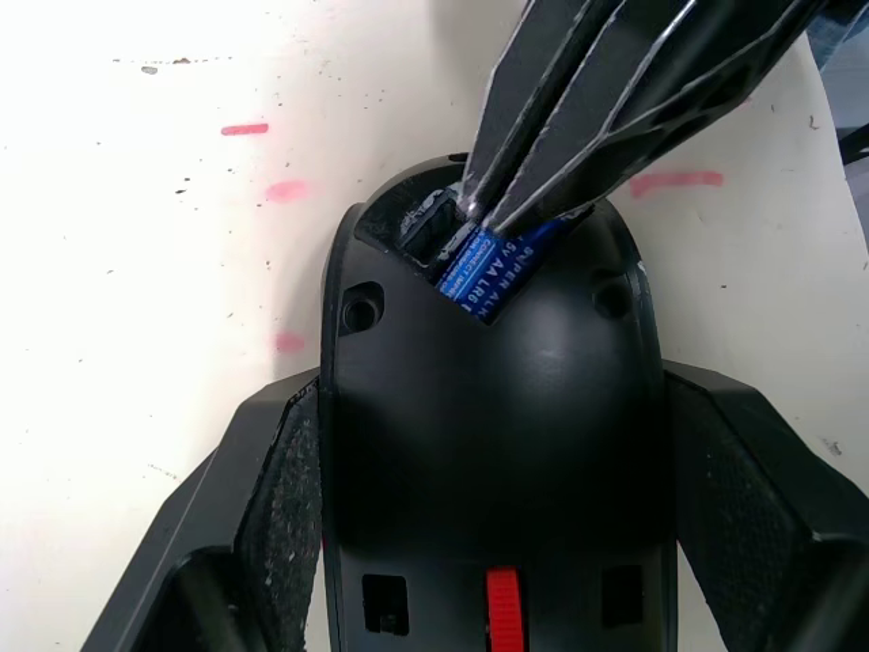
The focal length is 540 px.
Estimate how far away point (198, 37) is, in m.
0.129
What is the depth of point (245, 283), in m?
0.114
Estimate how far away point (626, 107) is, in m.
0.063
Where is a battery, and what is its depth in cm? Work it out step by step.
Position in the image: (500, 269)
Edge pixels: (476, 233), (526, 274)
Size in the image = sqrt((526 - 476)**2 + (274 - 233)**2) = 65 px
True size ~ 1.0 cm
Distance from the camera = focal length * true size / size in the image = 540 * 1.0 / 65 = 8.3 cm
